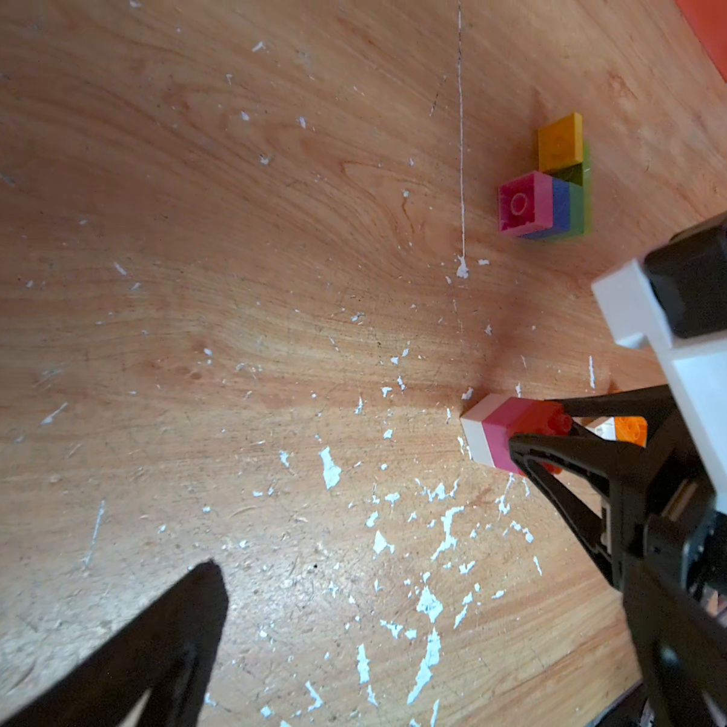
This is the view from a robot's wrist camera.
Euclidean distance to the yellow brick from fingertips (metres): 0.299
